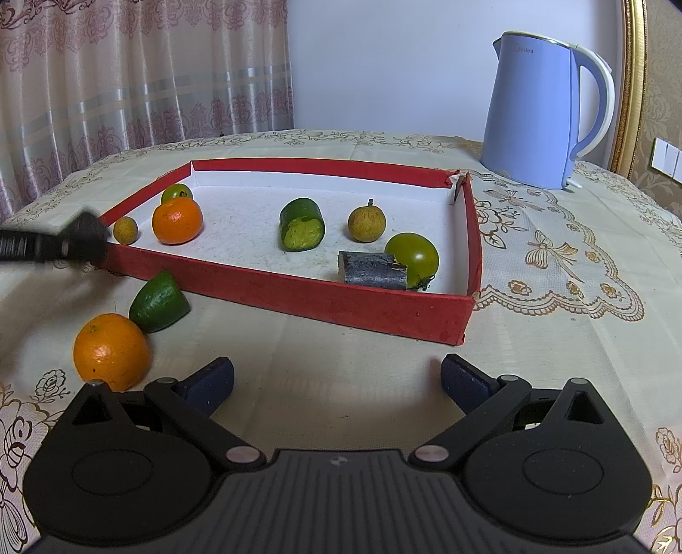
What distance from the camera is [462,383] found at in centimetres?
11.0

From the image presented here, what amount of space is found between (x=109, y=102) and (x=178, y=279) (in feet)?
3.003

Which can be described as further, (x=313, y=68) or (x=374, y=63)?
(x=313, y=68)

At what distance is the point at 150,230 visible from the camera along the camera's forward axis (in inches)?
10.89

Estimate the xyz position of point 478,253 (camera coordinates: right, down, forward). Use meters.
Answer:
(0.081, -0.014, 0.179)

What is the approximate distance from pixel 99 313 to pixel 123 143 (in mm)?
872

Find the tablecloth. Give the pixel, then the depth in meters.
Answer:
(341,353), 0.165 meters

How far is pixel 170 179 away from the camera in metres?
0.323

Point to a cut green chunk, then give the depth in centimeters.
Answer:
[300,224], 22.4 centimeters

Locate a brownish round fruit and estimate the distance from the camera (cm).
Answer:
(366, 223), 23.6 cm

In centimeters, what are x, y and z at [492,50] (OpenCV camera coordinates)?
(47.5, -71.4, 74.4)

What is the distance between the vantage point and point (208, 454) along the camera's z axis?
0.056 metres

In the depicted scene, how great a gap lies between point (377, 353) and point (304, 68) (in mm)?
1314

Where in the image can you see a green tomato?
(412, 259)

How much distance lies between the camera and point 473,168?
43.1 cm

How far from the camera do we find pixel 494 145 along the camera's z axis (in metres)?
0.415

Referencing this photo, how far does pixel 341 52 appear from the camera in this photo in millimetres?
1001

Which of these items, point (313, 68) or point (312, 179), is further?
point (313, 68)

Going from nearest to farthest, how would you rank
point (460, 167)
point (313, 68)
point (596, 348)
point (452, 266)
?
point (596, 348)
point (452, 266)
point (460, 167)
point (313, 68)

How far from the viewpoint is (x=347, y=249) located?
9.57 inches

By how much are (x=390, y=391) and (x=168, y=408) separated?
4.09 inches

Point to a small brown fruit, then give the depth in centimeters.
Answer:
(125,230), 24.4 centimeters

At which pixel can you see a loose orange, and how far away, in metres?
[111,352], 0.121 metres
